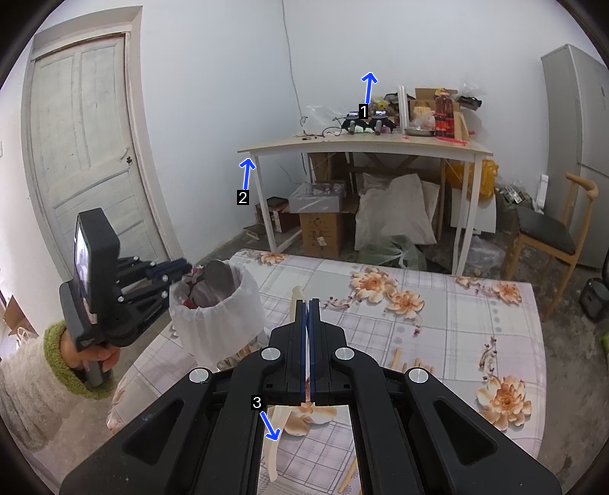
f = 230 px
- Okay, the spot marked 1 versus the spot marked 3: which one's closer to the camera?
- The spot marked 3 is in front.
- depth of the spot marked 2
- About 1.82 m from the camera.
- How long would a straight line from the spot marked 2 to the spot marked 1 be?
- 1.37 m
